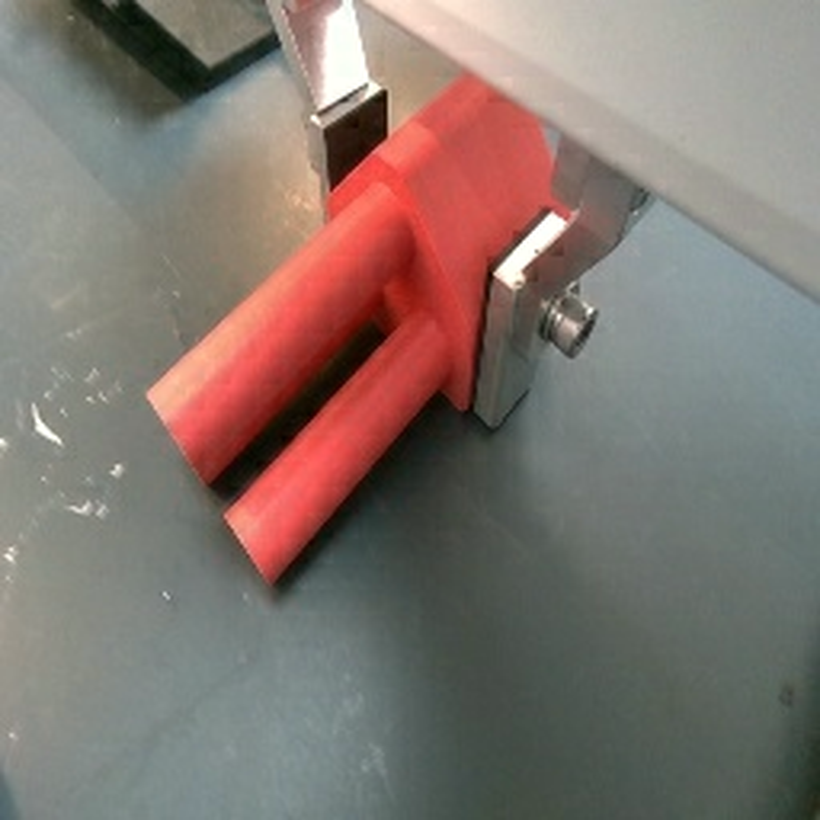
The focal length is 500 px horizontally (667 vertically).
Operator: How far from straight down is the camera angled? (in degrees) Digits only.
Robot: 35
